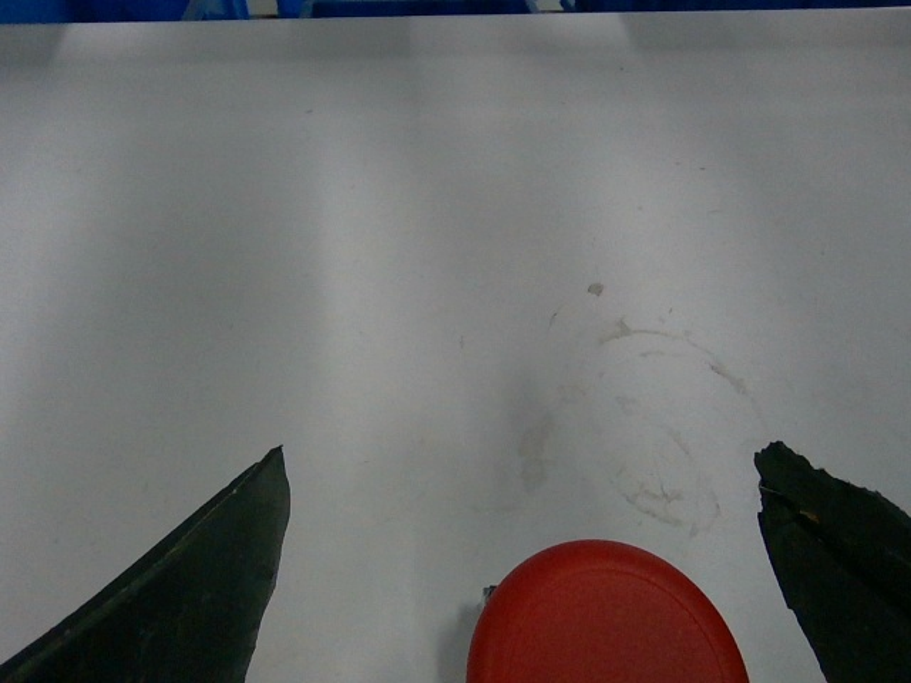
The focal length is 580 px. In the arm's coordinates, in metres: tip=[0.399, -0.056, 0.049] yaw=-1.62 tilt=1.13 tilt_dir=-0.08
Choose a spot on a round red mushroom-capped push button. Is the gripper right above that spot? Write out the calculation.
Round red mushroom-capped push button: pixel (609, 621)
Going straight down, the gripper lands at: (493, 571)
Error right in the picture: about 0.010 m
Error up in the picture: about -0.024 m
Picture right, in the arm's axes = (cos(yaw), sin(yaw)) = (cos(-1.62), sin(-1.62)) = (-0.049, -0.999)
Picture up, in the arm's axes = (-sin(yaw), cos(yaw)) = (0.999, -0.049)
Move = error right * picture right + error up * picture up = 0.010 * (-0.049, -0.999) + (-0.024) * (0.999, -0.049) = (-0.024, -0.009) m
Target = tip + move = (0.399, -0.056) + (-0.024, -0.009) = (0.375, -0.065) m
Distance to move = sqrt((-0.024)^2 + (-0.009)^2) = 0.026 m
Lined up (within 0.02 m)? 0.026 >= 0.02, so no
